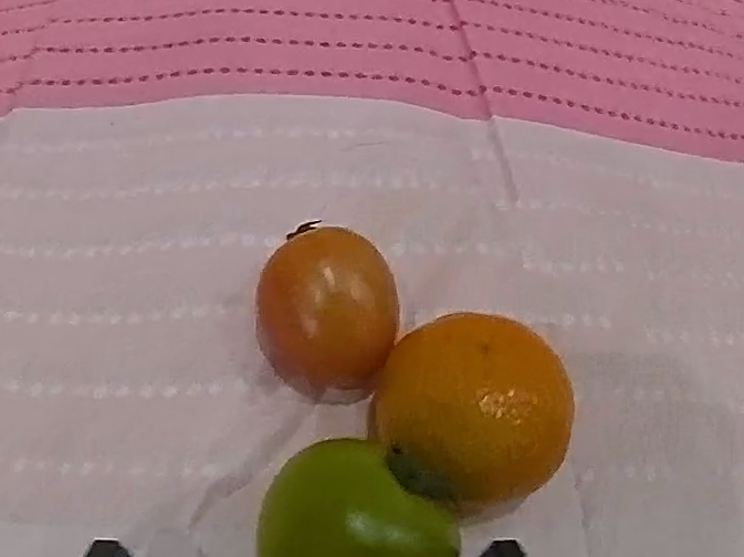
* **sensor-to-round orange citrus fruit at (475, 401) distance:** 12.1 centimetres
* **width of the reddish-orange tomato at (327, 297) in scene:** 2.9 centimetres
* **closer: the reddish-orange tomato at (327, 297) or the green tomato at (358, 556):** The green tomato
